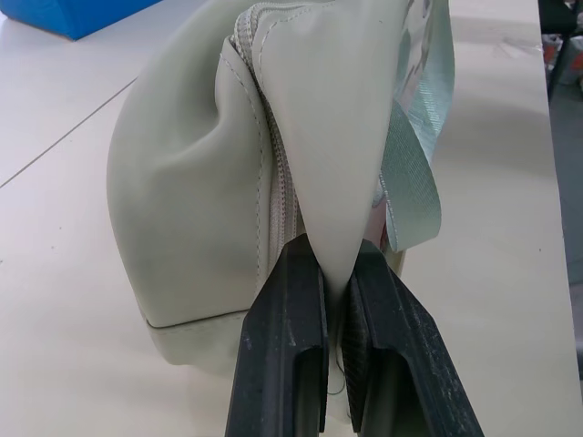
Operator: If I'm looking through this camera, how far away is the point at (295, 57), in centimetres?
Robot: Its depth is about 7.6 cm.
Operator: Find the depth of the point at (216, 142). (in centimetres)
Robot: Somewhere near 8.8 cm.
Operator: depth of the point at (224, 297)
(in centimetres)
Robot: Roughly 11.0 cm.
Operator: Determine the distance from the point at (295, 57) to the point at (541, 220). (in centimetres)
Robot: I'd say 23.9 cm.
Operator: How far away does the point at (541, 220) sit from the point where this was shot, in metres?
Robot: The point at (541, 220) sits about 0.241 m away.
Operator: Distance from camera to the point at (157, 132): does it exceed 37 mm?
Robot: yes
